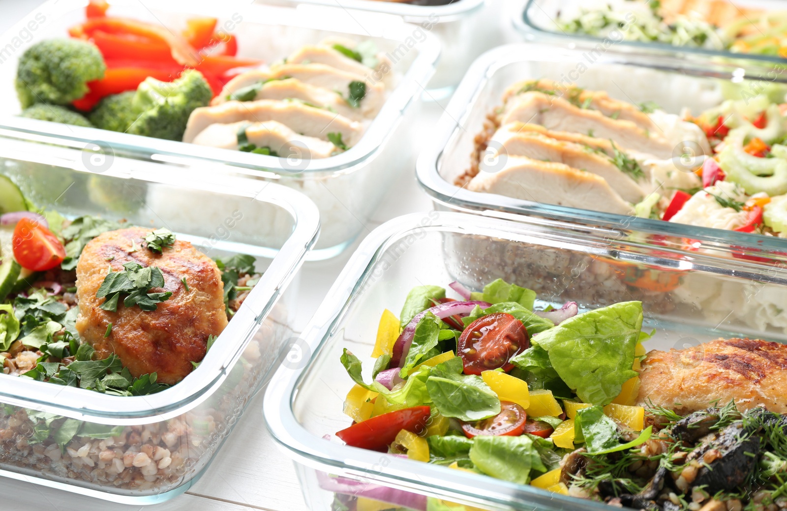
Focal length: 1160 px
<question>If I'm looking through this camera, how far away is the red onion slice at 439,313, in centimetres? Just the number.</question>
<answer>48.3</answer>
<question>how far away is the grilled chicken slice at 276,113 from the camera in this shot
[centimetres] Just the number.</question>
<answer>60.1</answer>
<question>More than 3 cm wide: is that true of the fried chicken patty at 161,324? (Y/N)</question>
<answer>Y</answer>
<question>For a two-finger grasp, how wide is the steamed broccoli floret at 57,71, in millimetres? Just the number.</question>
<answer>51</answer>
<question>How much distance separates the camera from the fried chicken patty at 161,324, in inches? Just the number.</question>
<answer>18.6</answer>
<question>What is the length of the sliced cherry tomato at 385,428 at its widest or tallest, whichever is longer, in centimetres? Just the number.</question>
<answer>3.4</answer>
